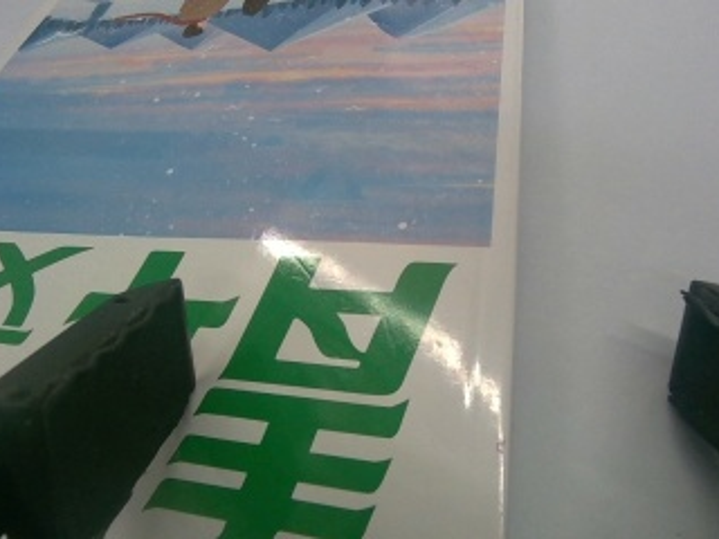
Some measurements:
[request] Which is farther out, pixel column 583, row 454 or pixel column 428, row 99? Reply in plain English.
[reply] pixel column 428, row 99
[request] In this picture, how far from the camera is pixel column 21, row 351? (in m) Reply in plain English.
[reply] 0.112 m, roughly.
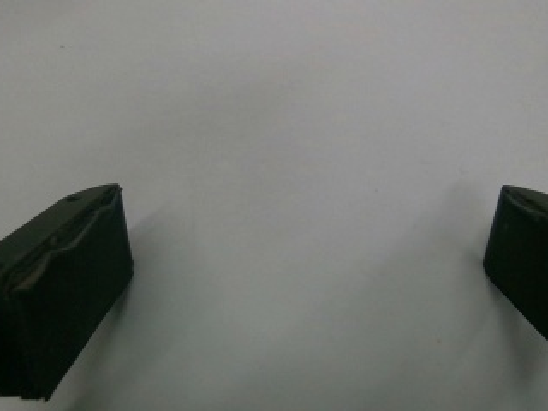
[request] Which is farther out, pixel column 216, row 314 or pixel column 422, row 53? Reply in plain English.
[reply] pixel column 422, row 53
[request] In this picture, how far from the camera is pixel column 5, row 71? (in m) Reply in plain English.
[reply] 0.120 m, roughly.
